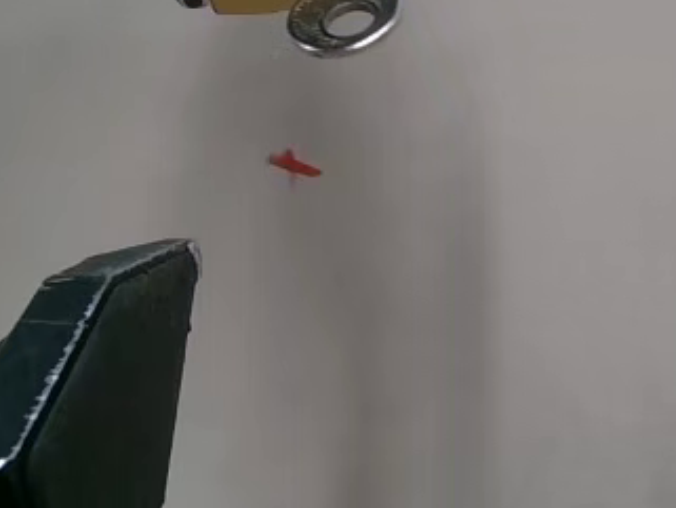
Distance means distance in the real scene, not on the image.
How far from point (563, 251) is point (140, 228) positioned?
0.121 meters

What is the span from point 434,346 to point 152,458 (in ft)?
0.469

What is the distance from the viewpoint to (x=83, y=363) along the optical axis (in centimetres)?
6.9

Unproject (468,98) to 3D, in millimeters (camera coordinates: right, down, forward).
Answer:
(42, -50, 264)

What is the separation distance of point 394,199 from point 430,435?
0.235ft

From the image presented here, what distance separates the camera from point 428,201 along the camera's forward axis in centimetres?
24.4

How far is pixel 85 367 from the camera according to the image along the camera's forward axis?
69mm

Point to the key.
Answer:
(344,15)

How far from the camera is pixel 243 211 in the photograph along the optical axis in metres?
0.240

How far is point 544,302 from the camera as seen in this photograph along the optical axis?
22.9 centimetres

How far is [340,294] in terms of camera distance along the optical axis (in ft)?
0.749

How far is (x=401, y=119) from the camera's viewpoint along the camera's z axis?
259 mm

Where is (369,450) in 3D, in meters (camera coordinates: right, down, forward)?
(0.008, 0.048, 0.206)

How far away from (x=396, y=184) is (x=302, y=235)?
33mm

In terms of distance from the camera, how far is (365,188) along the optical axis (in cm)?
24.6
